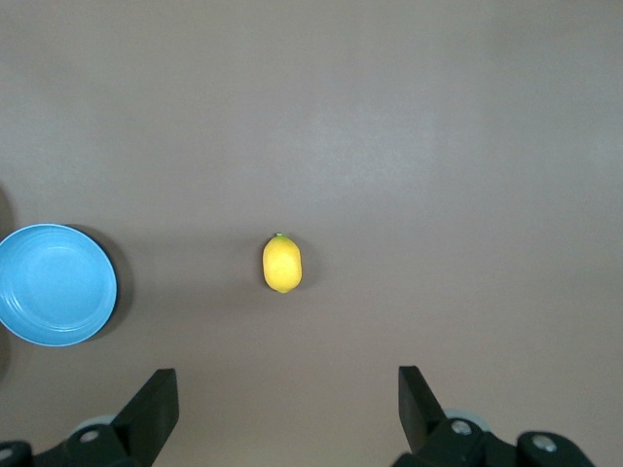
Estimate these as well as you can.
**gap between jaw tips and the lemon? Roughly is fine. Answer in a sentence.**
The lemon is 40 cm away.

